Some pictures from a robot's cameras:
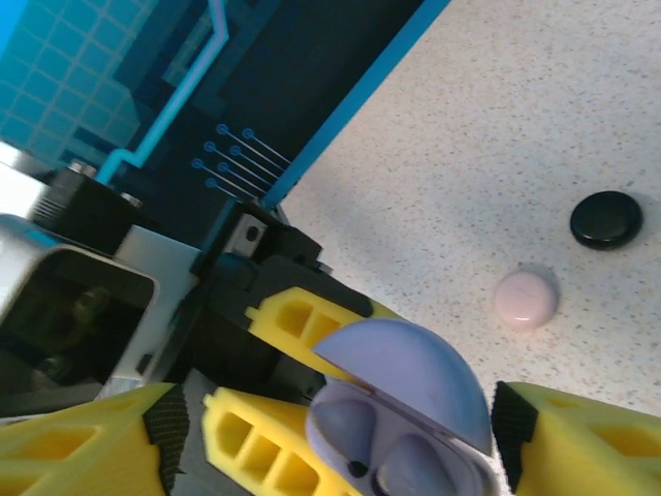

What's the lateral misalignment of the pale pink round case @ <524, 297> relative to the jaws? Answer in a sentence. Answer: Laterally, the pale pink round case @ <524, 297> lies away from the gripper tips by 15.5 cm right.
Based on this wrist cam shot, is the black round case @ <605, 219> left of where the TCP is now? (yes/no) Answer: no
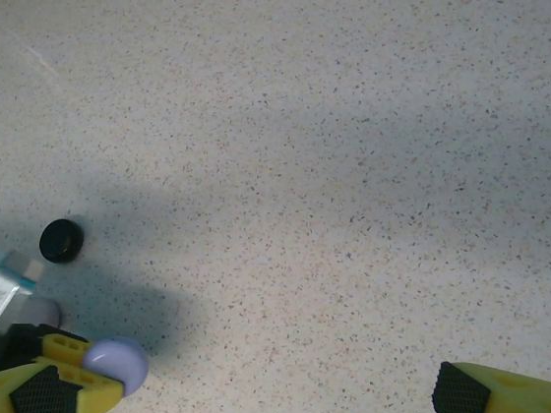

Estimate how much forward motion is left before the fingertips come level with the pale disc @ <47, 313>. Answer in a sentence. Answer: The along-axis distance from the fingertips to the pale disc @ <47, 313> works out to 24.8 cm.
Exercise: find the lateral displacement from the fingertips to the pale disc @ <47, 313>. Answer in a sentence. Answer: For the fingers to line up with the pale disc @ <47, 313>, the hand should shift 20.0 cm left.
